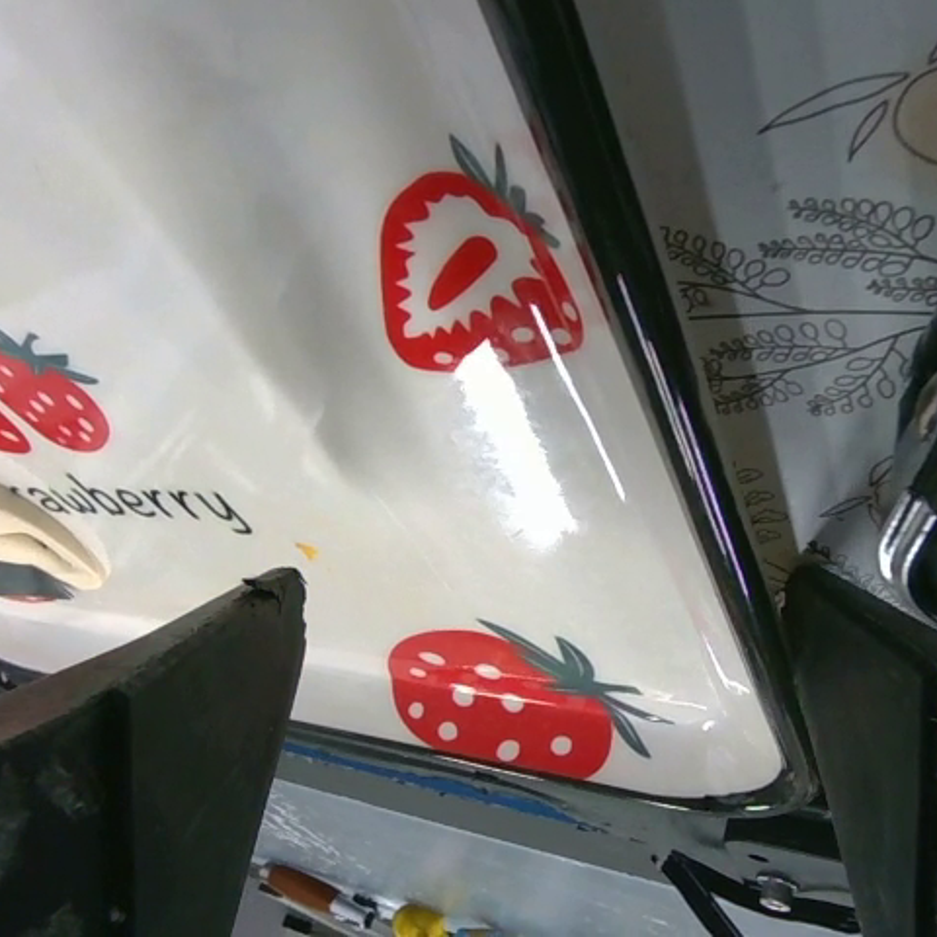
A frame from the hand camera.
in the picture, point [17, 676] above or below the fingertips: below
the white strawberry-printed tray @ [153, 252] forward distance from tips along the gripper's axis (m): 0.030
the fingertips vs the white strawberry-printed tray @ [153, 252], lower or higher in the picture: lower
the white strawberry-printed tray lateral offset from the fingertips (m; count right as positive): -0.061
